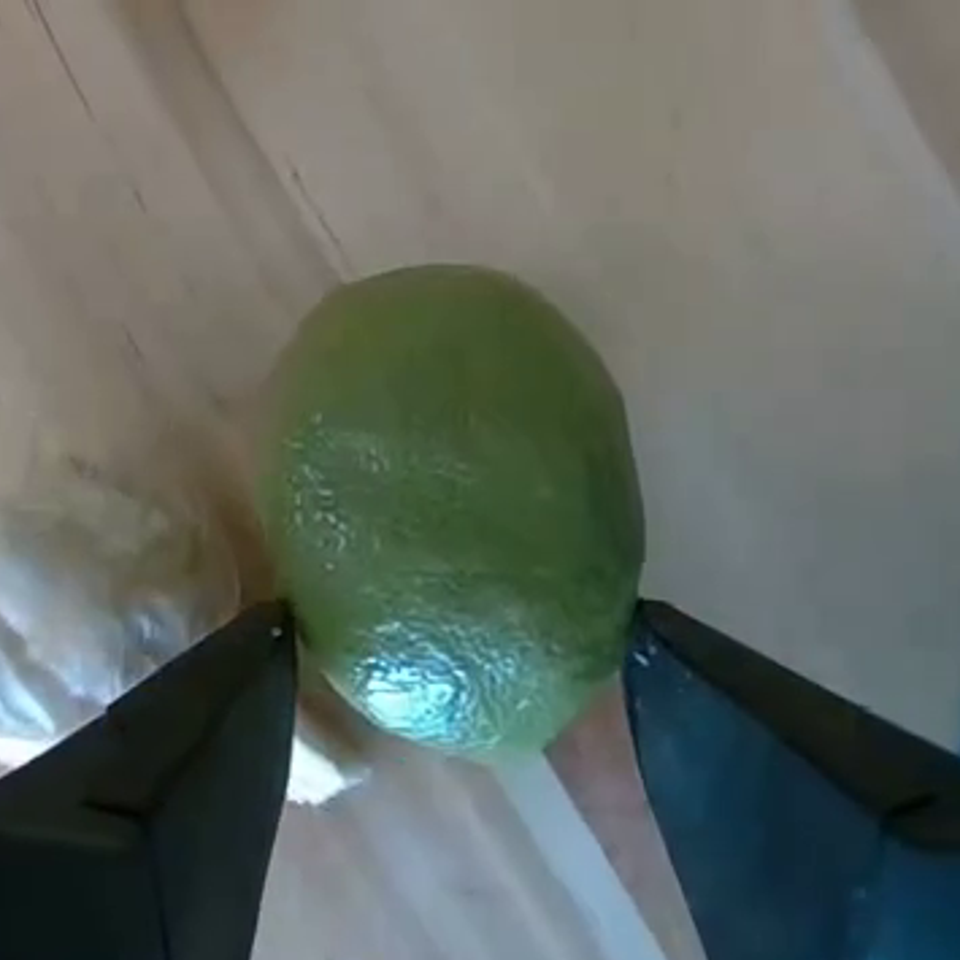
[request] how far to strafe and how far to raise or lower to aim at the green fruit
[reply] 0.3 centimetres to the left / 2.3 centimetres up.
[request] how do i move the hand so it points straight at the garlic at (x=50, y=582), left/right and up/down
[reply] 4.8 centimetres to the left / 1.2 centimetres up.
